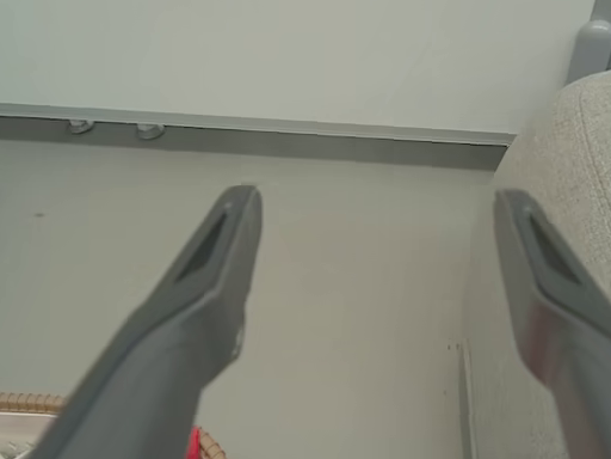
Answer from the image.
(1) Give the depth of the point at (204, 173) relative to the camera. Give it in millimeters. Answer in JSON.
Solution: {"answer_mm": 855}
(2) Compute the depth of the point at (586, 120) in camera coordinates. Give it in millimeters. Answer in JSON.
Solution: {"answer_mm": 342}
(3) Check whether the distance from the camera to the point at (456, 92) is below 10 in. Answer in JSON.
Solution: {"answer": false}
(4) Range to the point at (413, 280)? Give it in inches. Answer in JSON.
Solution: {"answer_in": 27.4}
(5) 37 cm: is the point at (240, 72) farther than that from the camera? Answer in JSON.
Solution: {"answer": true}
